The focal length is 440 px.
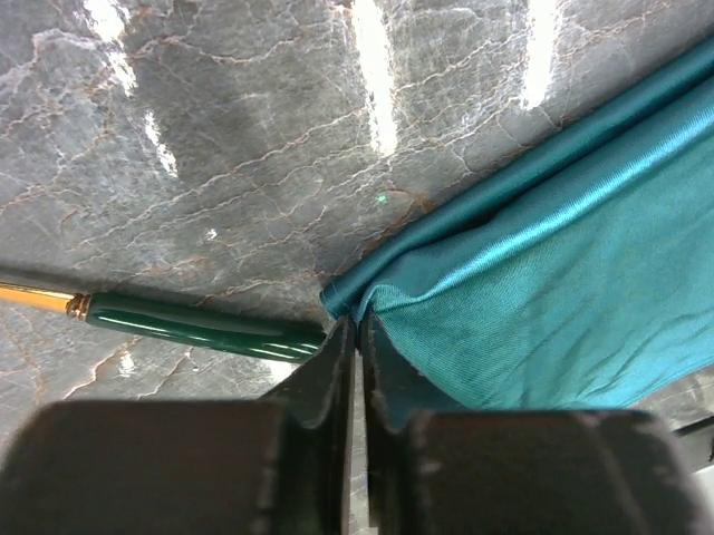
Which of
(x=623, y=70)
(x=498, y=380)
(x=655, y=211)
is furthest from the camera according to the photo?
(x=498, y=380)

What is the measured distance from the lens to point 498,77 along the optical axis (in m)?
0.128

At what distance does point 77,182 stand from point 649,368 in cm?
29.9

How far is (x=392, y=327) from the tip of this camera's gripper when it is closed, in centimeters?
2.6

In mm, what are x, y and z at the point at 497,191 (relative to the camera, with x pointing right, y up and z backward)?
(45, 27, -148)

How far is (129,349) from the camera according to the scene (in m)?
0.153

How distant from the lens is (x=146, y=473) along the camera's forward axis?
0.030m

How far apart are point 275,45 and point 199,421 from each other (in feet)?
0.327

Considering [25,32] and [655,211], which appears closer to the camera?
[25,32]

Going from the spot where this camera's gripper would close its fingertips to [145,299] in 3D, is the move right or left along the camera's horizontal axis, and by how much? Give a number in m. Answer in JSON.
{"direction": "left", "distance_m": 0.069}

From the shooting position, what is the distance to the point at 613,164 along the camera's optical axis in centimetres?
14.5

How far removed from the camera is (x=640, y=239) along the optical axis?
0.183m

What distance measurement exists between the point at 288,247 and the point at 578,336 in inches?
6.14

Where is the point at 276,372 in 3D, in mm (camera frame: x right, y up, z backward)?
(-36, -43, -182)

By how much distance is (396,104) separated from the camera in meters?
0.124

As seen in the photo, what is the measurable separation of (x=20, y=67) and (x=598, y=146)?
6.44 inches

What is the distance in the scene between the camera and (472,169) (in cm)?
14.6

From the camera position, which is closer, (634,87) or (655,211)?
(634,87)

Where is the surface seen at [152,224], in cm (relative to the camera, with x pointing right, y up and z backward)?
(-6.1, 1.3, -12.6)

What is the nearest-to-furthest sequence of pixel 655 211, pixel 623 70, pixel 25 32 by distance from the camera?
pixel 25 32 → pixel 623 70 → pixel 655 211

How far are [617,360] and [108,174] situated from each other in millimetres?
258

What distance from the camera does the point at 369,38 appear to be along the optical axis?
111 millimetres

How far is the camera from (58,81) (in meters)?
0.099

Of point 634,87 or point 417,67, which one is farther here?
point 634,87

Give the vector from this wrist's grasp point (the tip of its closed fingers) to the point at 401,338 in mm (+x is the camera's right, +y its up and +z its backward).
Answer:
(17, -9, -28)

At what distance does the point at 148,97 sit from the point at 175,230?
3.9 centimetres

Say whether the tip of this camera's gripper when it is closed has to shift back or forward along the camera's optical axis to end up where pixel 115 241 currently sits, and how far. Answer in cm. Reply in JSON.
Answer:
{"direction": "back", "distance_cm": 2.3}
